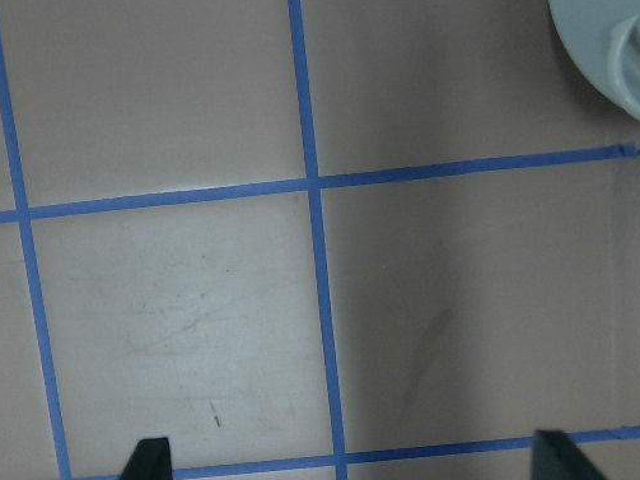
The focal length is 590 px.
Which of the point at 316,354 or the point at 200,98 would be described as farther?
the point at 316,354

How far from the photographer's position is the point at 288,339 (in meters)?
0.489

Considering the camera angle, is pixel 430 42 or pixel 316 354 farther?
pixel 316 354

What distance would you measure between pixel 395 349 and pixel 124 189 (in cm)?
25.7

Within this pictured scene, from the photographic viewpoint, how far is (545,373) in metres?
0.497

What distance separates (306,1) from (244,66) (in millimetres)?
68

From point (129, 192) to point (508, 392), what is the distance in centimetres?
35.4

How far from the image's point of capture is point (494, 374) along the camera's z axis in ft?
1.628

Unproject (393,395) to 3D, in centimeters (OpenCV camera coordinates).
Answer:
(6.2, 13.0, 49.7)

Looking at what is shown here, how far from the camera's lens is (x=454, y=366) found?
0.494 metres

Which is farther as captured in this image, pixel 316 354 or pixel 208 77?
pixel 316 354

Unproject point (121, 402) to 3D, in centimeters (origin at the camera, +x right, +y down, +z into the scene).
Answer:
(-16.8, 13.8, 49.5)

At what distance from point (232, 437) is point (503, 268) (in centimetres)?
26.7

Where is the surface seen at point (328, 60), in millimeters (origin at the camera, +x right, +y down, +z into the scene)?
(7, -140, 457)

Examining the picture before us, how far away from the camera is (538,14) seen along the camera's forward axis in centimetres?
45.5

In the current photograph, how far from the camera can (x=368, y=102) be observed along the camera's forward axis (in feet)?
1.517

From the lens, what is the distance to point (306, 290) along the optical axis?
19.02 inches

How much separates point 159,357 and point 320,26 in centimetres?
29.7

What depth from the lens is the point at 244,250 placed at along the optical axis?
1.567 feet

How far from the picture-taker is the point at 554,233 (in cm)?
48.0

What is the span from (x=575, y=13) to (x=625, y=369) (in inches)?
11.43
